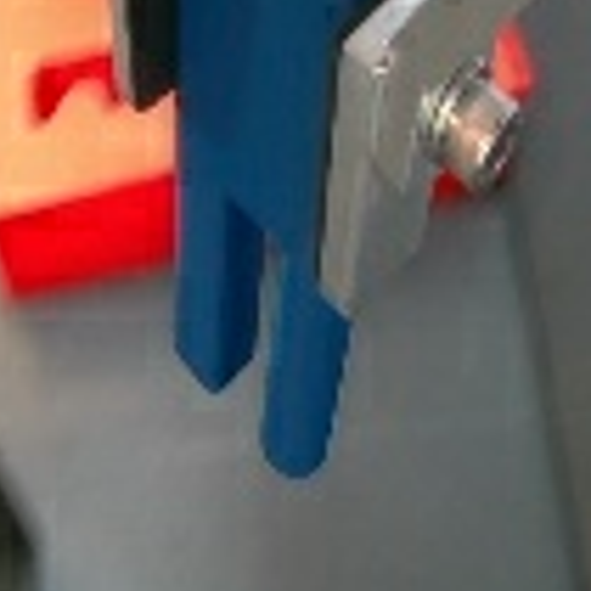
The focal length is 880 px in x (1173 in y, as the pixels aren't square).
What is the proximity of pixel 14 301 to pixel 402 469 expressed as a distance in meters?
0.178

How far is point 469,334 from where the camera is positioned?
381 mm

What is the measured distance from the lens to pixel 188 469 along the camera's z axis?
13.94 inches

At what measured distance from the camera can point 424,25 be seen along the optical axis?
0.106 m

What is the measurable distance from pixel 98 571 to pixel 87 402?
0.056m

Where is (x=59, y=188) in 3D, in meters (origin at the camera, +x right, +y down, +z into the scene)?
(-0.095, -0.032, 0.347)

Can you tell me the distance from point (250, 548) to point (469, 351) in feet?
0.370

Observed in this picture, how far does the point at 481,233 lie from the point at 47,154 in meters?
0.191

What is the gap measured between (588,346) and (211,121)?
246 millimetres

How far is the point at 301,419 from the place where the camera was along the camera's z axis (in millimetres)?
174

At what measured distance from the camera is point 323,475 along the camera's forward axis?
0.355m

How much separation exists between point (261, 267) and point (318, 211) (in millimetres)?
41

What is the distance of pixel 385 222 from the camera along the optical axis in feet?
0.408

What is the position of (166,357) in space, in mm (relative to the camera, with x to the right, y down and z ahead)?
(-56, 20, 374)

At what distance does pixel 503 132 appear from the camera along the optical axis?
10.8cm

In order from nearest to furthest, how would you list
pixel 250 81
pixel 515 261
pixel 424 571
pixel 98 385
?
pixel 250 81 < pixel 424 571 < pixel 98 385 < pixel 515 261

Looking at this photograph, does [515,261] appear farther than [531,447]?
Yes

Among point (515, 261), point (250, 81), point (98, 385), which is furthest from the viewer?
point (515, 261)

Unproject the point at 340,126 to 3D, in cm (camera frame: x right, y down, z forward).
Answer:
(0.6, -1.6, 11.5)

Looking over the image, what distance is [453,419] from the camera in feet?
1.200

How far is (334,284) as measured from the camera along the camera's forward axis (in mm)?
132

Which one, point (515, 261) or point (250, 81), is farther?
point (515, 261)

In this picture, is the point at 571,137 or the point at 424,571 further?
the point at 571,137
